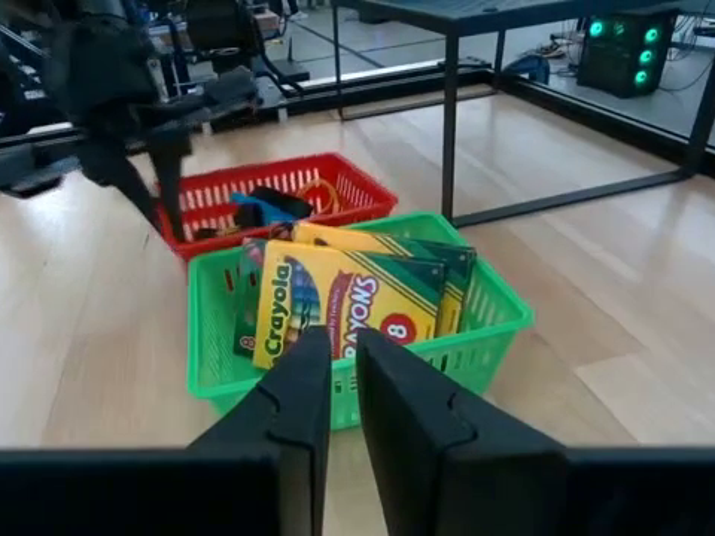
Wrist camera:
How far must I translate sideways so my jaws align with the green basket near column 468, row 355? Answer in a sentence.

Relative to the jaws, the side-to-side position of the green basket near column 468, row 355 is 6 cm to the right.

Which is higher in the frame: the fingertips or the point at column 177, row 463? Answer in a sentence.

The fingertips are higher in the frame.

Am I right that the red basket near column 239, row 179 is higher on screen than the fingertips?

Yes.

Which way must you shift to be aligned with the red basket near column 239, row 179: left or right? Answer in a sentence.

With respect to the fingers, the red basket near column 239, row 179 is located on the left.

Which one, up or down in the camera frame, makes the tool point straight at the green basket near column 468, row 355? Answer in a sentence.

For the jaws to point directly at the green basket near column 468, row 355, the camera frame direction is down.

